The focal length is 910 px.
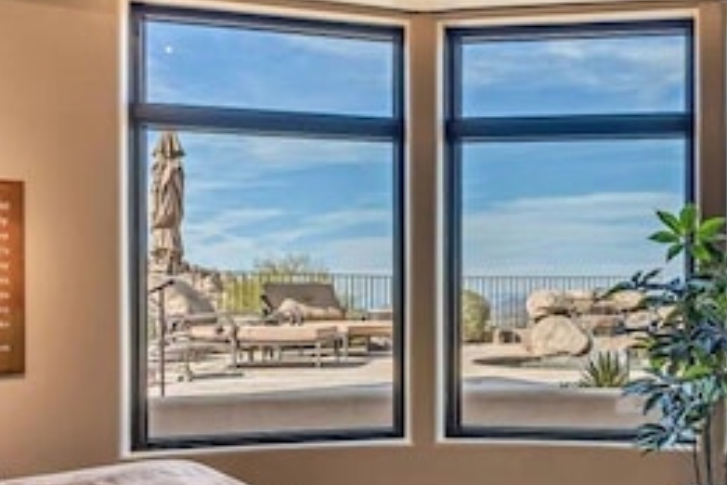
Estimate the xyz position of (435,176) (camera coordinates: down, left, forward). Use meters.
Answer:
(-0.35, -0.42, 5.11)

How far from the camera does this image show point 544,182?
5.01 m

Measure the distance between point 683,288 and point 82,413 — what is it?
294cm

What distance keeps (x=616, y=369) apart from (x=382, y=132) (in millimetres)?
1840

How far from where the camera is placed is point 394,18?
523 cm

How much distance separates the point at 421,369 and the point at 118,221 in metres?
1.68

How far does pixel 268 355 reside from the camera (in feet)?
16.9

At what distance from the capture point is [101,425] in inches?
187

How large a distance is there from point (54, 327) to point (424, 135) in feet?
6.82

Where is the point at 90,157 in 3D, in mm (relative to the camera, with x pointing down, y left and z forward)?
(-382, 1257, 4869)

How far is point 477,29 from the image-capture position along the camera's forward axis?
5201 mm

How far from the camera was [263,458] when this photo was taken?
4.92 metres

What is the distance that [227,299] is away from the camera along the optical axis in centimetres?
512

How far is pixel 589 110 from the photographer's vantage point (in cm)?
496

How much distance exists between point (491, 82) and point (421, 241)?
0.97 metres

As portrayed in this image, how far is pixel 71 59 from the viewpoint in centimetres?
488

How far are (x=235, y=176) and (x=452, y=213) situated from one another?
1.16 m

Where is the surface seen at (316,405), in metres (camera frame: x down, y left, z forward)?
(0.90, 0.24, 5.12)
